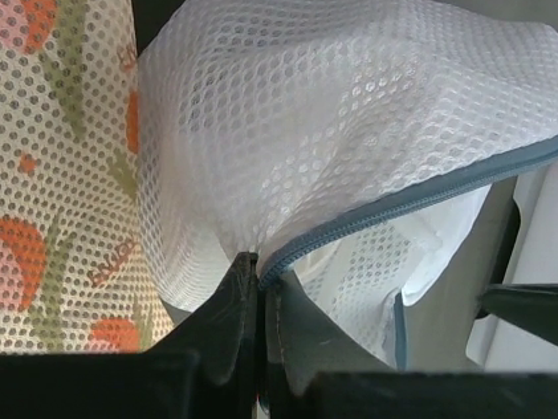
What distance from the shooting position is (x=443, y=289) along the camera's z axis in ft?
1.367

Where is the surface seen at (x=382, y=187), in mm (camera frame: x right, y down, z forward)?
(24, -5, 123)

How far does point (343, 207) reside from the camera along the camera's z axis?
0.122 meters

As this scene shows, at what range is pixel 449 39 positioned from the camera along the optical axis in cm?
15.9

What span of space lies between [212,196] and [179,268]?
1.50 inches

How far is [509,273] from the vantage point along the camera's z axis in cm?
44.3

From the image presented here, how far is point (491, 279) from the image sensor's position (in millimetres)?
463

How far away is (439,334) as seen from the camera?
17.38 inches

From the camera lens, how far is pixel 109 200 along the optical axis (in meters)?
0.162

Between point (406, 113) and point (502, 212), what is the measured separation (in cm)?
33.8

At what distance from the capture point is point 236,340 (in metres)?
0.085

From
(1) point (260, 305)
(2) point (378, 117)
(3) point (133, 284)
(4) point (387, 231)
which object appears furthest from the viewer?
(4) point (387, 231)

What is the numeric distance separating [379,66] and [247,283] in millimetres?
69

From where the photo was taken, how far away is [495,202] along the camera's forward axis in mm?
420

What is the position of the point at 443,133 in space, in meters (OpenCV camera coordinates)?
(0.041, -0.019, 0.131)

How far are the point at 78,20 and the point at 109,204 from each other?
2.24 inches

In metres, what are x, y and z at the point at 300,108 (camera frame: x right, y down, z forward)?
(0.006, -0.028, 0.142)

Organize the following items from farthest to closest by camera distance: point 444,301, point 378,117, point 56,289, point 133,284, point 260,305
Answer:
point 444,301, point 133,284, point 56,289, point 378,117, point 260,305

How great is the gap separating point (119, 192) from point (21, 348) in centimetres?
5.4

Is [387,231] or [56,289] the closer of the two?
[56,289]

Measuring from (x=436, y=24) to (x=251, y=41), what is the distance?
0.196 feet

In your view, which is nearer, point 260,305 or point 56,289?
point 260,305

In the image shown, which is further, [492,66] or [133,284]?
[133,284]
